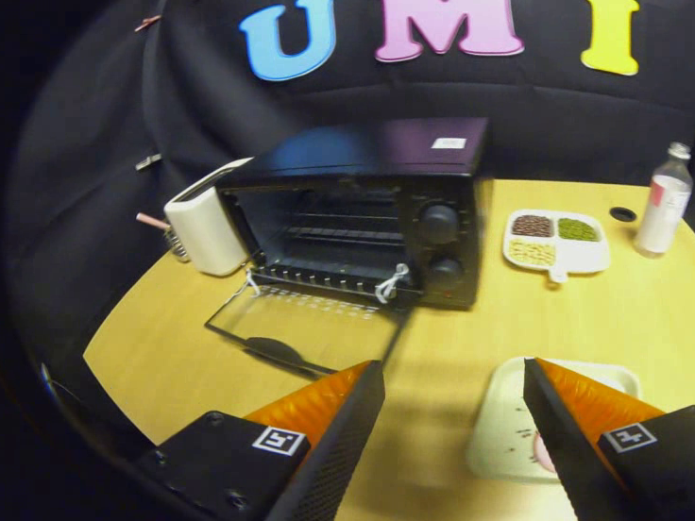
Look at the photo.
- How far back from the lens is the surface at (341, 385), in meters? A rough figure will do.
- 0.13 m
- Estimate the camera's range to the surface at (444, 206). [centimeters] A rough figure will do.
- 26 cm
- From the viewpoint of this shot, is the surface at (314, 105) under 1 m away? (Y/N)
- Y
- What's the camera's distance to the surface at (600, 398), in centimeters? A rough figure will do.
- 7 cm
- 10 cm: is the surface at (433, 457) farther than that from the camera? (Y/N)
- Y
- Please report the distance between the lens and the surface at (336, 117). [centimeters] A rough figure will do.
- 76 cm
